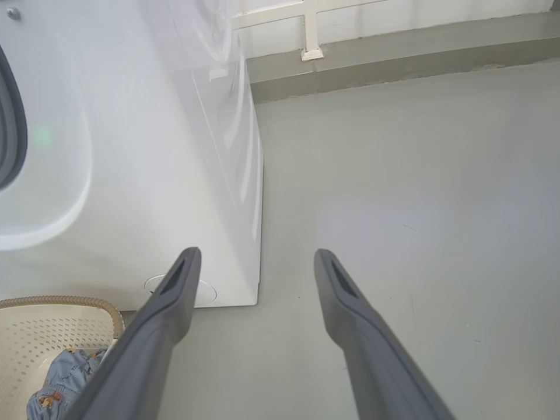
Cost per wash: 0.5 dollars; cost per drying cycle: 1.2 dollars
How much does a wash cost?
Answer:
A wash costs 0.5 dollars.
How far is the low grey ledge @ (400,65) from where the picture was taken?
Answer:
Around 89.0 centimeters.
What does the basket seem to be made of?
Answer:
It seems to be made of plastic.
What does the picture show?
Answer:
Two grey gripper fingers are over a grey floor, beside a white front-loading machine and a basket with some blue cloth in it.
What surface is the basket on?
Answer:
A smooth grey floor
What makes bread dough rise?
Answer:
Yeast
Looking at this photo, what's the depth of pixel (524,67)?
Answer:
Around 88.4 centimeters.
